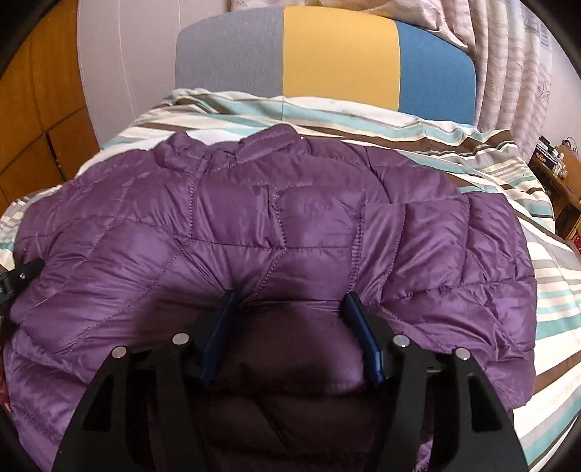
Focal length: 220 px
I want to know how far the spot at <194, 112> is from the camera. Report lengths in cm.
about 50.4 centimeters
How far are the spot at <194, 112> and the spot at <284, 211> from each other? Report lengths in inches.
about 22.2 inches
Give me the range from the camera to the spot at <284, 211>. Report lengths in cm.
about 14.3 centimeters
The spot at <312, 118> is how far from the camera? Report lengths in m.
about 0.553 meters
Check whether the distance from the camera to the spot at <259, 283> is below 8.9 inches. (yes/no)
yes
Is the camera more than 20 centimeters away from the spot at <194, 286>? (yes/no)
no
